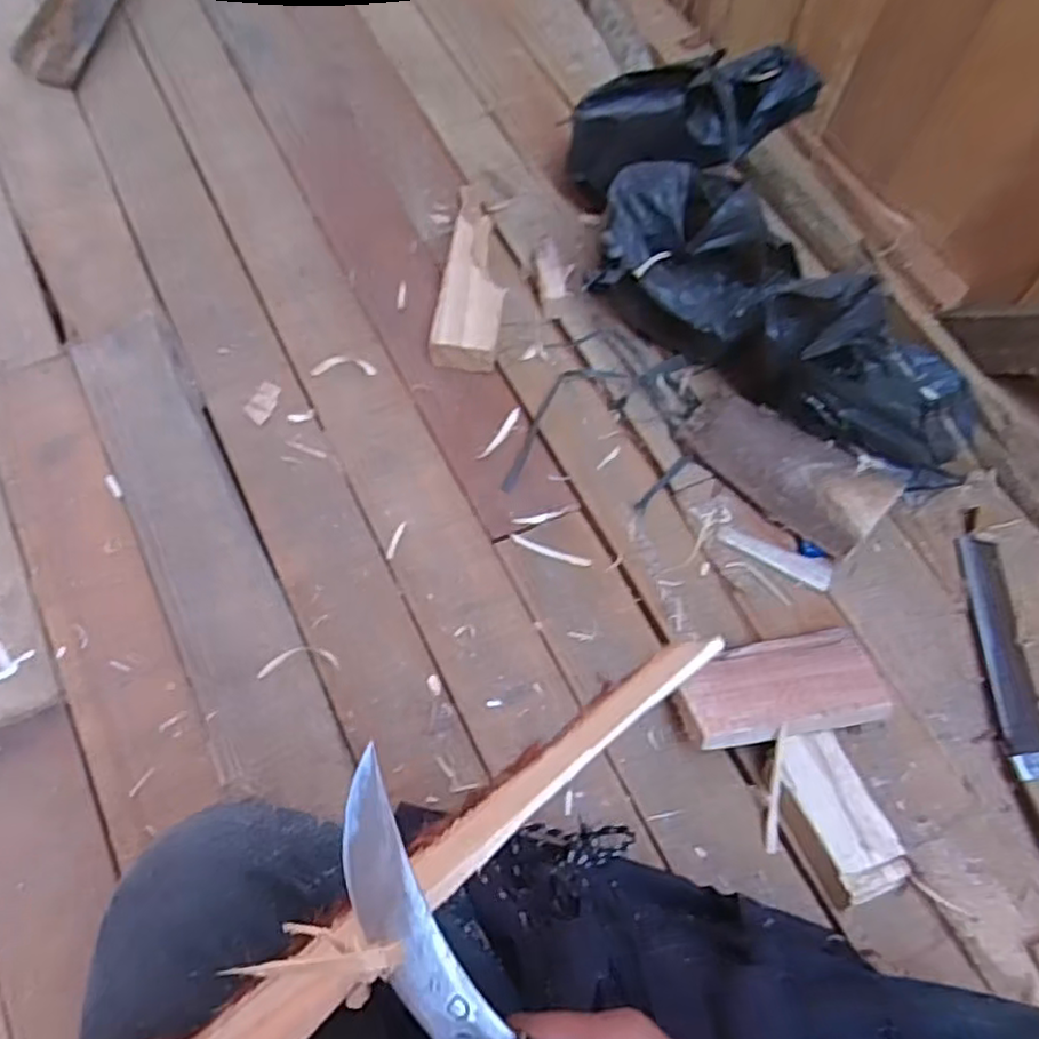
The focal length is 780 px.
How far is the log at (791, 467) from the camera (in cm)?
67.1
